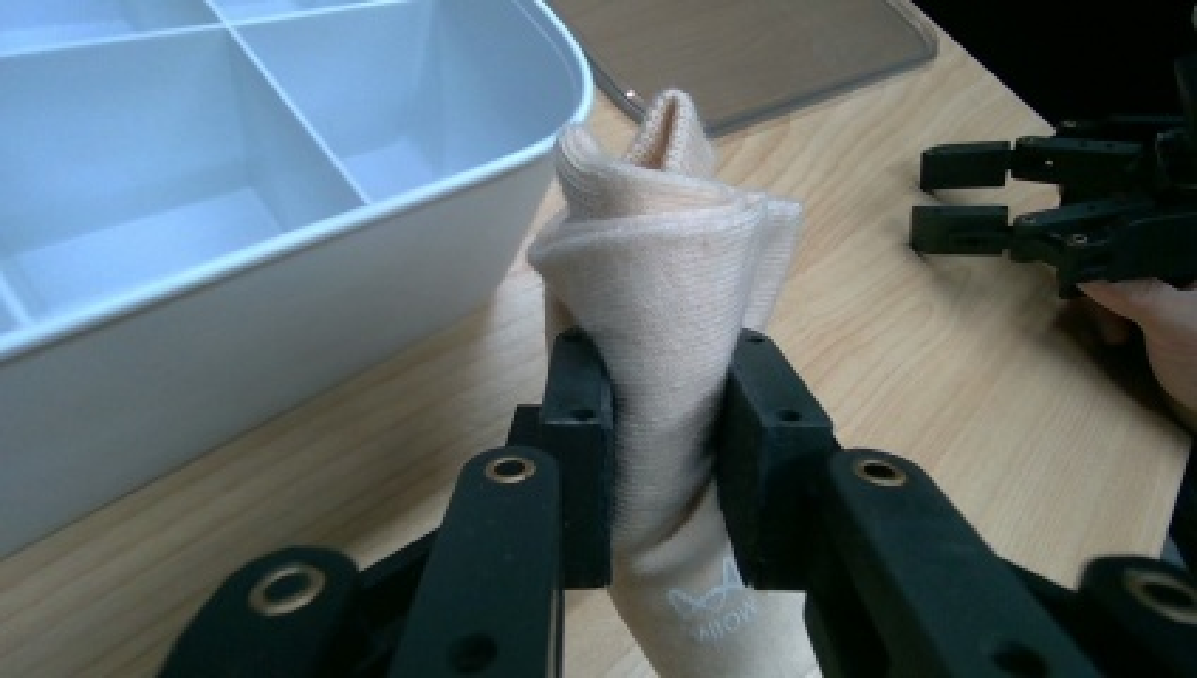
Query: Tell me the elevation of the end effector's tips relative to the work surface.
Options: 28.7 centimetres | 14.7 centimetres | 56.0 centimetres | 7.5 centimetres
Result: 7.5 centimetres
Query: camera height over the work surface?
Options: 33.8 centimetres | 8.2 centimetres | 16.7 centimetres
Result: 16.7 centimetres
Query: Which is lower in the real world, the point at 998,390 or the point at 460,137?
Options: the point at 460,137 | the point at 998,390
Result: the point at 998,390
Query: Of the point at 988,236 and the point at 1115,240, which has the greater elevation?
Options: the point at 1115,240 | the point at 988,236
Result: the point at 1115,240
